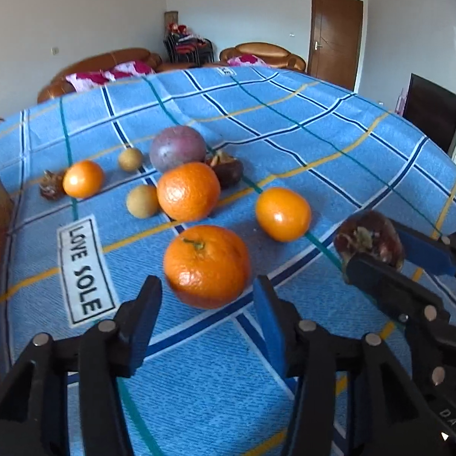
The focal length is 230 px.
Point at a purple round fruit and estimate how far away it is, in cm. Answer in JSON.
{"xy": [178, 146], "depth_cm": 18.7}
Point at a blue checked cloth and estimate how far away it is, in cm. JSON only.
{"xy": [205, 391], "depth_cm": 9.4}
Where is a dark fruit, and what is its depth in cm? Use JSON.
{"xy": [228, 169], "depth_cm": 19.6}
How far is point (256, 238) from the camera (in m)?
0.163
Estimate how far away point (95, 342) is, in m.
0.063
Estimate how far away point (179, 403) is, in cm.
8.9
